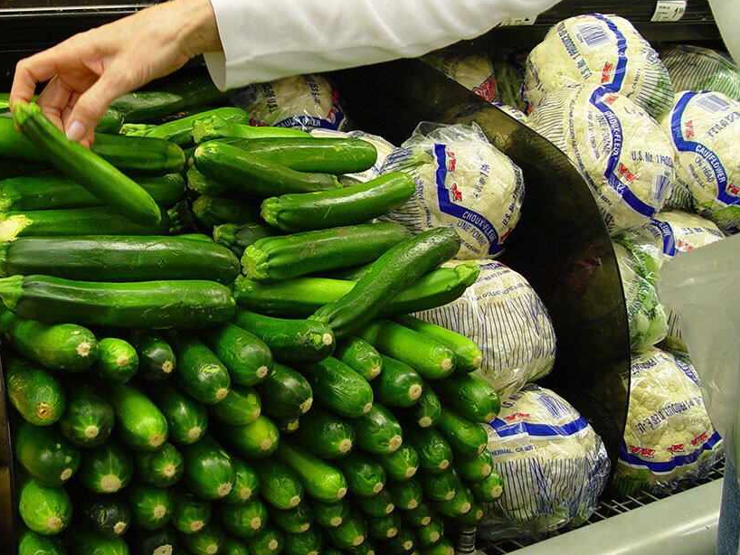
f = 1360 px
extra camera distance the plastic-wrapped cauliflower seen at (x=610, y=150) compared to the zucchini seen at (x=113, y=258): 31 cm.
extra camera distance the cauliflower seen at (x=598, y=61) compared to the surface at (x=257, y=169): 35 cm.
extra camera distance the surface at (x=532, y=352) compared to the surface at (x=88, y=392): 22 cm.
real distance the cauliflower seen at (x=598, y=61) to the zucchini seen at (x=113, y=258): 67 cm.
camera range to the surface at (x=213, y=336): 103 cm.
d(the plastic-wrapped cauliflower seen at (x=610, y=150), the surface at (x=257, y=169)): 41 cm.
